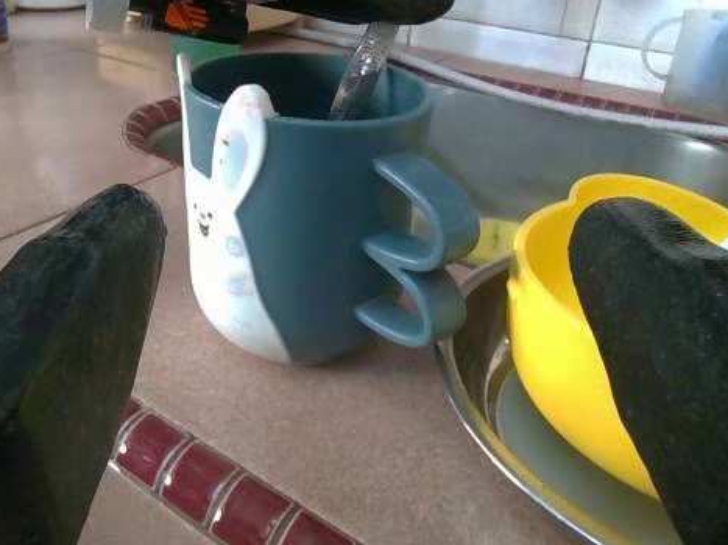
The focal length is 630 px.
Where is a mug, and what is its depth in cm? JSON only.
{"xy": [306, 254], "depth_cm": 18.3}
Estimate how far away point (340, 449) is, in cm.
18.7
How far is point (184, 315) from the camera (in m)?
0.242
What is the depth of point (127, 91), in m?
0.502
